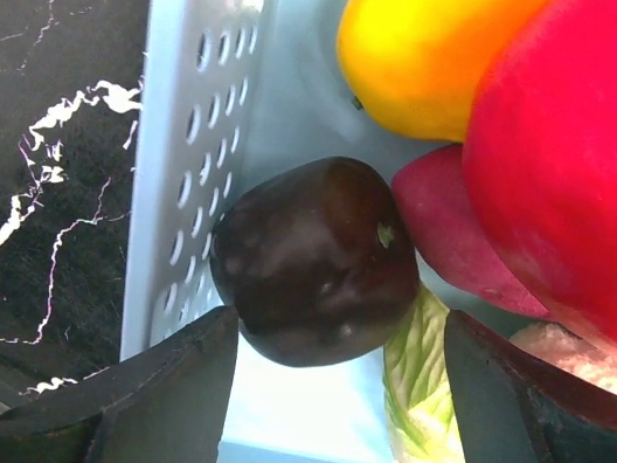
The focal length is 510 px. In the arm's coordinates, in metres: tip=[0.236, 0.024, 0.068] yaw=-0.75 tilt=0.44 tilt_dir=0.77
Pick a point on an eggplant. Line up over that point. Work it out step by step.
Eggplant: at (316, 274)
Spot straight below the gripper: (338, 321)
Offset right in the image ≈ -0.006 m
Offset up in the image ≈ 0.019 m
Image right, in the arm's axes = (cos(yaw), sin(yaw)) = (cos(-0.75), sin(-0.75)) = (0.732, -0.682)
Image up, in the arm's axes = (-sin(yaw), cos(yaw)) = (0.682, 0.732)
Move = offset right × image right + offset up × image up = -0.006 × (0.732, -0.682) + 0.019 × (0.682, 0.732) = (0.009, 0.018) m
Target = tip + move = (0.236, 0.024) + (0.009, 0.018) = (0.245, 0.042) m
Length of the move = √(0.009² + 0.018²) = 0.02012 m
Lined up to begin with (within 0.02 m)? 0.02012 ≥ 0.02, so no
